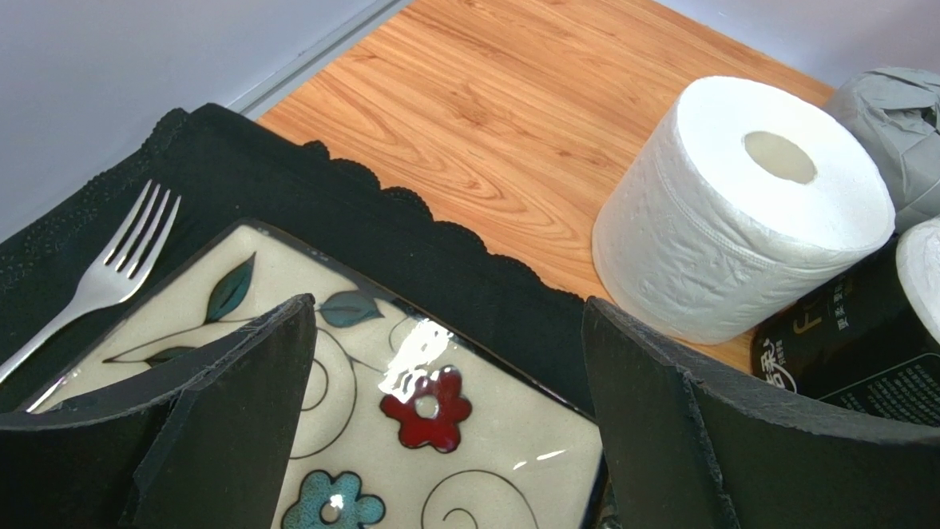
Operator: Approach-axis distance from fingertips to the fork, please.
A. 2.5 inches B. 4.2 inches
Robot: A
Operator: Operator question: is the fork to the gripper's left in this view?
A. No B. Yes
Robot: B
